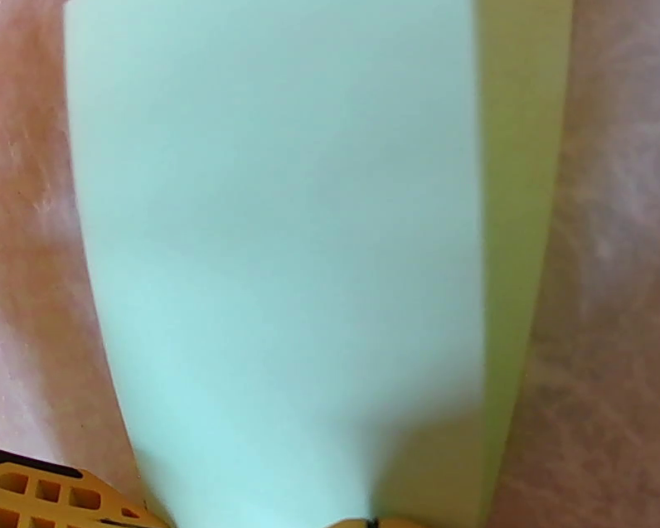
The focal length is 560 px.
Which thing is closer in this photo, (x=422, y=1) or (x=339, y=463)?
(x=422, y=1)

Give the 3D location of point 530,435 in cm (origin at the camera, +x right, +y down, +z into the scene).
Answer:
(2.8, 2.5, 7.2)

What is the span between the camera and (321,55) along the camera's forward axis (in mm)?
79

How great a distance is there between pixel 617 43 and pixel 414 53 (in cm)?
2.8

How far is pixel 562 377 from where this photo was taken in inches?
2.70

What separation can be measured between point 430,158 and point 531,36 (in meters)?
0.022

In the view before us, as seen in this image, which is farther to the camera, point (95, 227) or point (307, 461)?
point (95, 227)

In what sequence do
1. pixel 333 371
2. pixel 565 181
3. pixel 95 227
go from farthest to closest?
pixel 95 227 > pixel 333 371 > pixel 565 181

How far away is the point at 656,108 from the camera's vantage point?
0.183 feet

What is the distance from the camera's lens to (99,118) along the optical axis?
12.3 cm

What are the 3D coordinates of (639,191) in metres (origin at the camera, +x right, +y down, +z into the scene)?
(0.037, -0.009, 0.059)

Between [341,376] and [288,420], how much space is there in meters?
0.018

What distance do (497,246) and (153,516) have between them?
132 millimetres

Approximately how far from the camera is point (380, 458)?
0.087 meters

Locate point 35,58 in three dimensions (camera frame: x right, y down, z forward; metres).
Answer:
(-0.114, -0.077, 0.177)

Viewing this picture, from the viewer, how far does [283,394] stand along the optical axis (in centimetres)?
9.8

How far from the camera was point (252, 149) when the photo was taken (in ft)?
0.297

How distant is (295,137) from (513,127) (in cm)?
3.4

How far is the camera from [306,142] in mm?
83

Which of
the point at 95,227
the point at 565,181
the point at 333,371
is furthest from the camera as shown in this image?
the point at 95,227

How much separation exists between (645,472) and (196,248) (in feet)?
0.284

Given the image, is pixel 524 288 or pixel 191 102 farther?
pixel 191 102

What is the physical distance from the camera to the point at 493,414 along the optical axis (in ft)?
0.246
